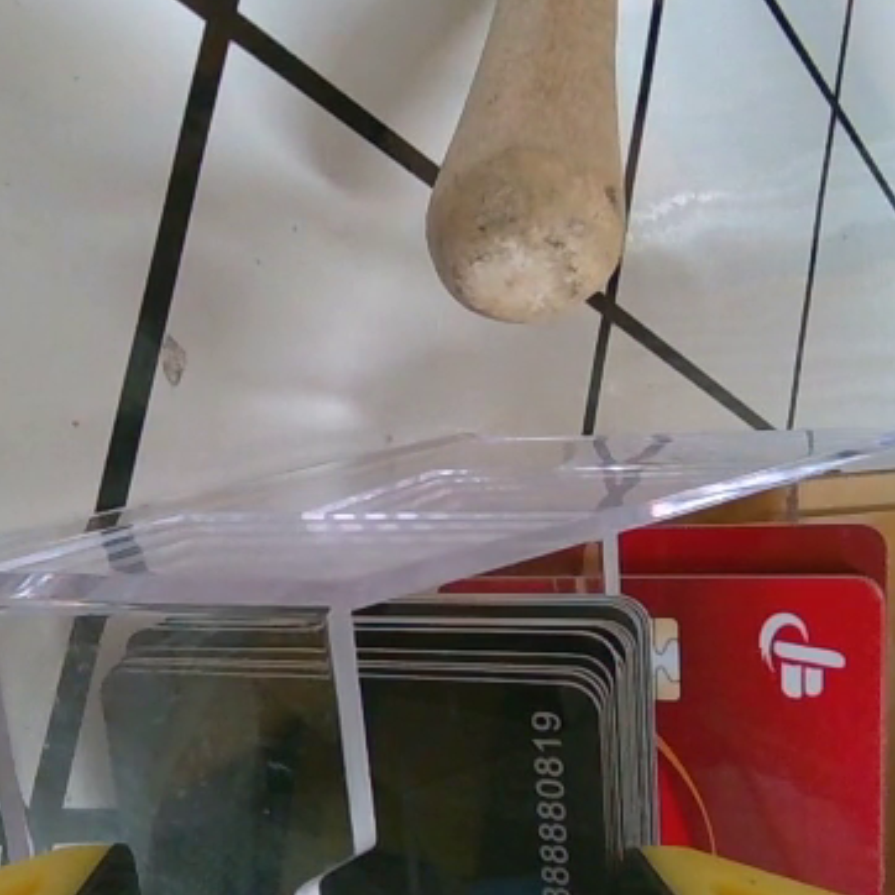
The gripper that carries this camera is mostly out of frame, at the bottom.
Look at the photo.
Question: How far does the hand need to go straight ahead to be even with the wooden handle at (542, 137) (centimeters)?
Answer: 4.5 cm

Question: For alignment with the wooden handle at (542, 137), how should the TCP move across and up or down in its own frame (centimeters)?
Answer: right 1.8 cm / up 6.4 cm

